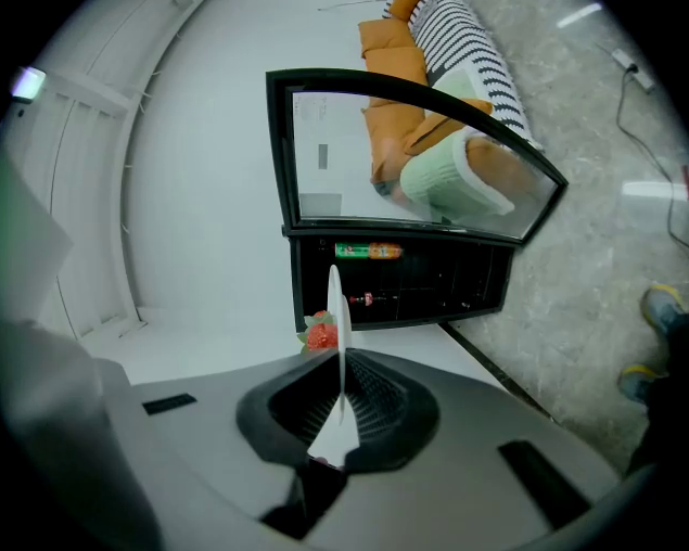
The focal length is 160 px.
[INFO] camera depth of point <295, 161>: 31 cm
[INFO] depth reading for point <239, 183>: 84 cm
[INFO] additional distance point <193, 230> beyond point <426, 181>: 36 cm
[INFO] point <255, 163> depth estimate: 82 cm
